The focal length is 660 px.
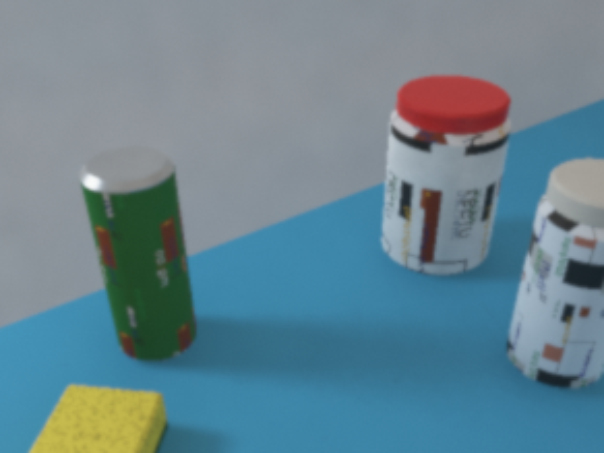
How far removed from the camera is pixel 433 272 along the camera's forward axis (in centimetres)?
50.6

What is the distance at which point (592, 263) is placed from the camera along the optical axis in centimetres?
35.4

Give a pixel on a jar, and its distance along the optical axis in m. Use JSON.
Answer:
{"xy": [580, 269], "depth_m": 0.358}

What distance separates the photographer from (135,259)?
0.387 metres

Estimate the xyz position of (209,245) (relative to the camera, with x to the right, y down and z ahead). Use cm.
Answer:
(-13.0, 2.9, 94.7)

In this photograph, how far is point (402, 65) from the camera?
1023 millimetres

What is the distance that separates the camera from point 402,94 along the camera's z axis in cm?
47.6

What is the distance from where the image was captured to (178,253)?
404 mm

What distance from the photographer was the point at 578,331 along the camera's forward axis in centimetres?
37.8

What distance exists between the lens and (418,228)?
49.1 cm

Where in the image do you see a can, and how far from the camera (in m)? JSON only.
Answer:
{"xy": [141, 251], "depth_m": 0.385}
